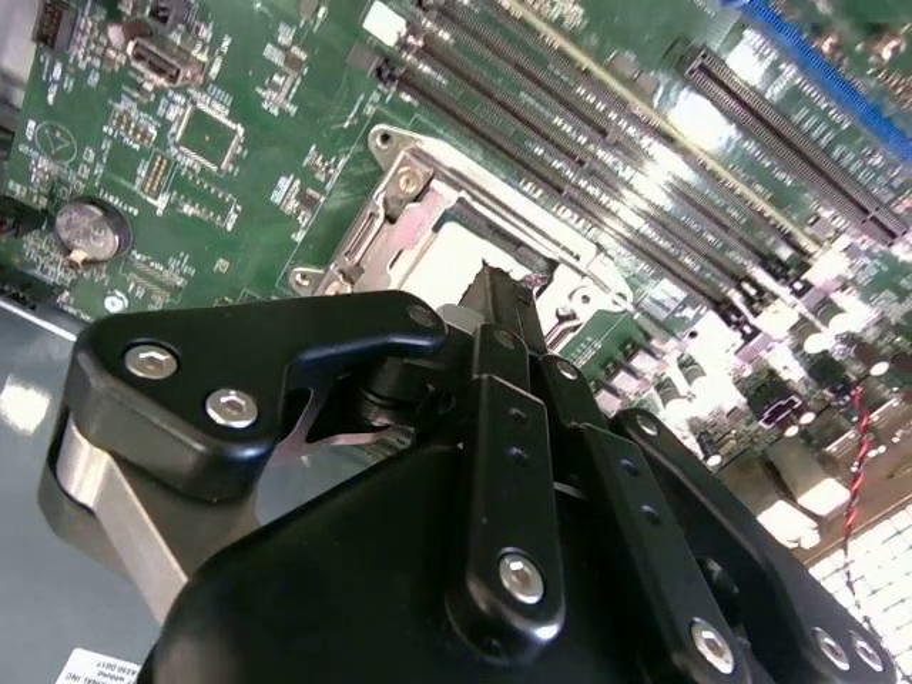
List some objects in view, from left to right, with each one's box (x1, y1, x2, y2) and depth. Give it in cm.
1. green motherboard: [0, 0, 912, 406], 17.3 cm
2. black memory slot: [379, 63, 724, 305], 17.3 cm
3. black memory slot: [419, 31, 762, 299], 15.4 cm
4. black memory slot: [432, 1, 808, 256], 15.0 cm
5. black memory slot: [678, 48, 908, 245], 15.0 cm
6. blue memory slot: [722, 0, 912, 165], 14.5 cm

